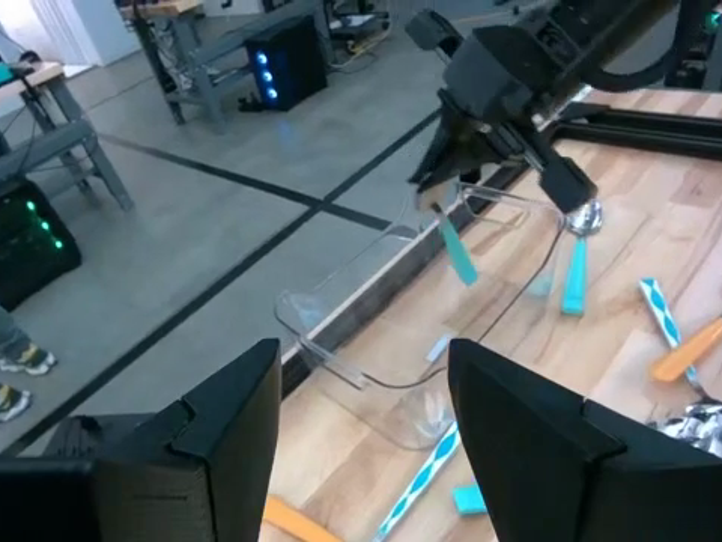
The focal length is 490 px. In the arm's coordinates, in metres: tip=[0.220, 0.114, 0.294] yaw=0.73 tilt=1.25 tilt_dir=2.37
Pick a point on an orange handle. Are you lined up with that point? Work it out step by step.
Orange handle: at (697, 347)
Going straight down, the gripper lands: below the picture
Error right in the picture ≈ 0.259 m
Error up in the picture ≈ 0.211 m
Picture right, in the arm's axes = (cos(yaw), sin(yaw)) = (cos(0.73), sin(0.73)) = (0.745, 0.667)
Picture up, in the arm's axes = (-sin(yaw), cos(yaw)) = (-0.667, 0.745)
Move = error right × picture right + error up × picture up = 0.259 × (0.745, 0.667) + 0.211 × (-0.667, 0.745) = (0.052, 0.330) m
Target = tip + move = (0.220, 0.114) + (0.052, 0.330) = (0.272, 0.444) m
Length of the move = √(0.052² + 0.330²) = 0.334 m
Lined up (within 0.02 m)? 0.334 ≥ 0.02, so no
